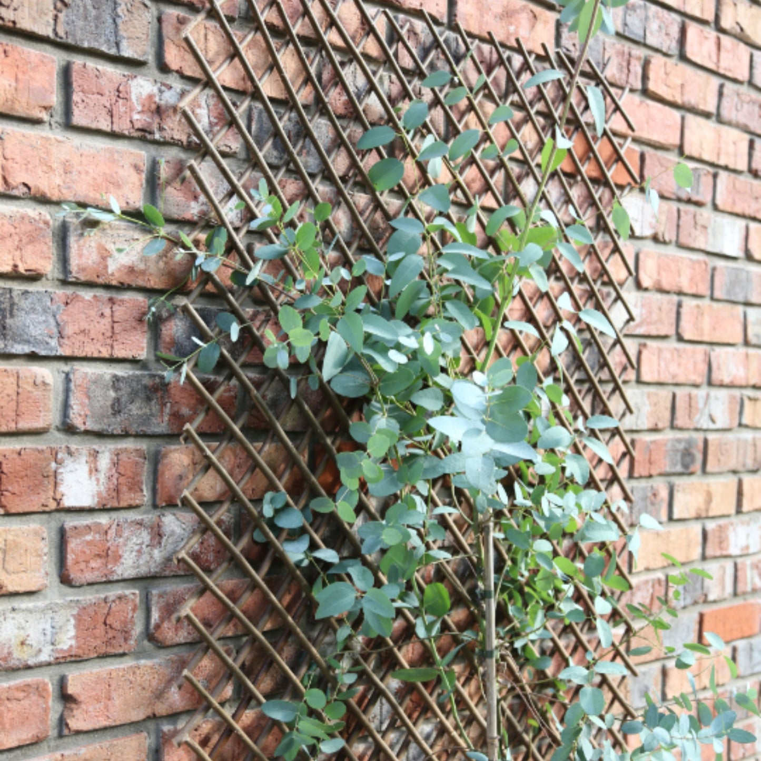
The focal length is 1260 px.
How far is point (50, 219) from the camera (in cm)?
128.1
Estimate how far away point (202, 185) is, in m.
1.337
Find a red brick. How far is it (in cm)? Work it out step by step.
Location: (138, 403)
Edge pixels: (68, 399), (234, 408)
Size in the image = √((234 - 68)² + (408 - 399)²) = 166 px
Real size ≈ 17.5 cm
Depth = focal length × real size / size in the image = 1260 × 17.5 / 166 = 132.8 cm
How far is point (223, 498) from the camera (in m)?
1.388
